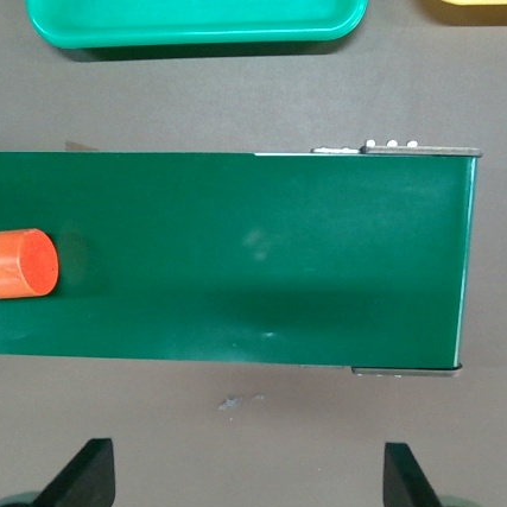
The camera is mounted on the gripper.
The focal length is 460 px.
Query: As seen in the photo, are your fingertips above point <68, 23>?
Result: No.
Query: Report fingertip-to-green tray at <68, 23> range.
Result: 14.4 in.
